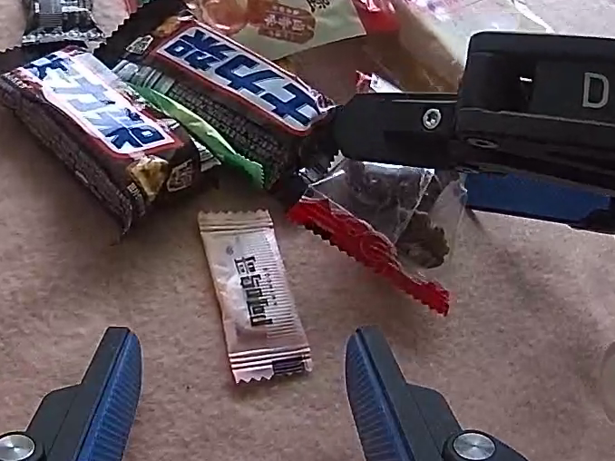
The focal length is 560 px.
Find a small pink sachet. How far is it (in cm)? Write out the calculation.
Location: (255, 298)
Opposite edges: (217, 302), (288, 286)
Size in the image = sqrt((288 - 217)**2 + (302 - 286)**2) = 73 px
Real size ~ 2.0 cm
Depth = focal length * real size / size in the image = 560 * 2.0 / 73 = 15.3 cm
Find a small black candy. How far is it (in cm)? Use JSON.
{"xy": [60, 7], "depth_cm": 17.9}
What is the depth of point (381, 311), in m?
0.158
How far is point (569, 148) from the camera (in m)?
0.089
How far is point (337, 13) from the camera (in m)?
0.199
